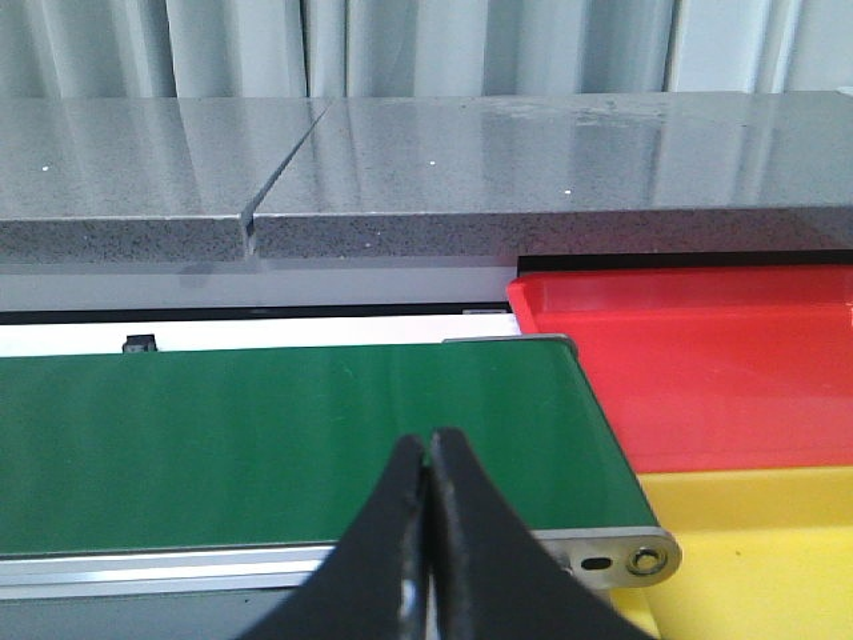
In the camera picture, the vertical way to aim at the yellow tray @ <765, 536> is down.
The lateral shift required before the jaws line up with the red tray @ <717, 367> is 0.211m to the right.
The yellow tray @ <765, 536> is positioned to the gripper's right.
The yellow tray @ <765, 536> appears at a camera distance of 0.337m.
The camera is separated from the red tray @ <717, 367> by 0.486m.
